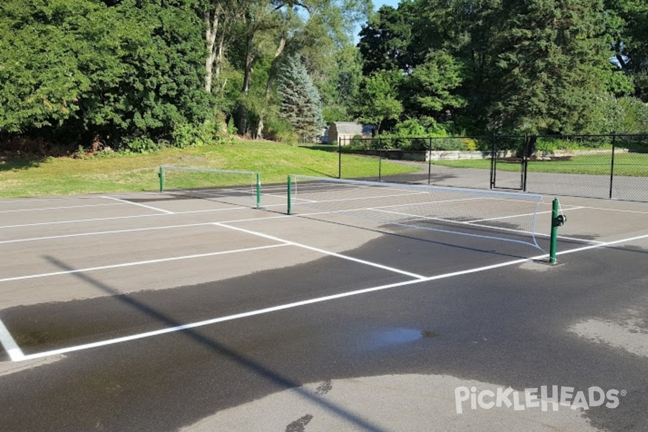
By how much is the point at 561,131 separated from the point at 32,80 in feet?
131

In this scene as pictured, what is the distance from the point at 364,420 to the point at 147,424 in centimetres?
162

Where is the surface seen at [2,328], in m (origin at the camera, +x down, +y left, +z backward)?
(1.30, 3.71, -5.82)

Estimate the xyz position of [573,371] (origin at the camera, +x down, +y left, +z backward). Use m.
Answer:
(1.44, -2.30, -4.64)

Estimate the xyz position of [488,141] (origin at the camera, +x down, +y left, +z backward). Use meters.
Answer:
(-6.84, -15.14, -46.38)

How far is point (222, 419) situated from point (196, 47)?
35.1 metres

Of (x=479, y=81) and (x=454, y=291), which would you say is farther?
(x=479, y=81)

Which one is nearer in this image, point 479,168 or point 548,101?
point 479,168

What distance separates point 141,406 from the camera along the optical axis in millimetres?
4004

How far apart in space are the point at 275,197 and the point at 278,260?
10805 mm

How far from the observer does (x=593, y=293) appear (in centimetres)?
716

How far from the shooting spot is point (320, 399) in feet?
13.5

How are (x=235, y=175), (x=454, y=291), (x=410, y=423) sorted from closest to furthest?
1. (x=410, y=423)
2. (x=454, y=291)
3. (x=235, y=175)

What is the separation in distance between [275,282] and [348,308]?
1.67 m

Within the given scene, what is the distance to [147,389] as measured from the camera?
14.1ft

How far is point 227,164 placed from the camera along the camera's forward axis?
102 ft

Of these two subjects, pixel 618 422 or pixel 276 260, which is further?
pixel 276 260

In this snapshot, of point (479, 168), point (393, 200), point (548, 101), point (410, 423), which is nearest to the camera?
point (410, 423)

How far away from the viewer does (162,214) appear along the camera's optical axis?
49.7 feet

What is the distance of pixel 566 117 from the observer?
42.9 meters

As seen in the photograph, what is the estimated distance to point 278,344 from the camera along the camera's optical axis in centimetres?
532

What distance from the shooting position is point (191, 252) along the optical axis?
9828 mm

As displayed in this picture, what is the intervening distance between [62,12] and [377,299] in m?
26.6
